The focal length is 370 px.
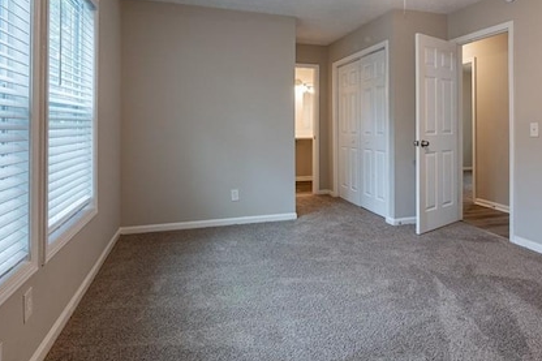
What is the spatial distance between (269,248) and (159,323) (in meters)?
1.34

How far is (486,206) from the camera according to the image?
4716 mm

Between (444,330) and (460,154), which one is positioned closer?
(444,330)

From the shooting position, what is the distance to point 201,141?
409cm

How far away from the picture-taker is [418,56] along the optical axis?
11.0ft

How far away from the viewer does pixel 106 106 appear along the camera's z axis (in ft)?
10.7

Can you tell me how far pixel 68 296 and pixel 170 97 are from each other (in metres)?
2.25

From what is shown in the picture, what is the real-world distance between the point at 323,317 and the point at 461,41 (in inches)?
129

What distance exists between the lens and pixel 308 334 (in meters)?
2.00

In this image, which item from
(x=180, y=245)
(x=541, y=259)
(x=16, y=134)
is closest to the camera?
(x=16, y=134)

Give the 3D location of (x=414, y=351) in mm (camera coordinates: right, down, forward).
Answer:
(697, 810, 1771)

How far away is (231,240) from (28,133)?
2.19 m

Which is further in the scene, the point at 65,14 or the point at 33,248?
the point at 65,14

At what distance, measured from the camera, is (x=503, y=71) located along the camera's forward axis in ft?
14.2

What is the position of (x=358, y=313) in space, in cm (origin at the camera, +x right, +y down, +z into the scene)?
(52, 76, 217)

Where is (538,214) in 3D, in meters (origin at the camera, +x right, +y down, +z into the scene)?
(2.34, 0.30, 2.98)

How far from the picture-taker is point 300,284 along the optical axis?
8.57 feet

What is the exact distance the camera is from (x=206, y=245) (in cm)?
354

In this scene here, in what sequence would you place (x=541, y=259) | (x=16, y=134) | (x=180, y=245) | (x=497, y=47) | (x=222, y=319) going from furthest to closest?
(x=497, y=47) > (x=180, y=245) > (x=541, y=259) > (x=222, y=319) > (x=16, y=134)

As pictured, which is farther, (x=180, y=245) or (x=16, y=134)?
(x=180, y=245)

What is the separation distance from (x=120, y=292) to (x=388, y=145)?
9.47ft

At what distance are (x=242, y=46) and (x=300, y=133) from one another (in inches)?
131

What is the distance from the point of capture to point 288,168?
4.27 metres
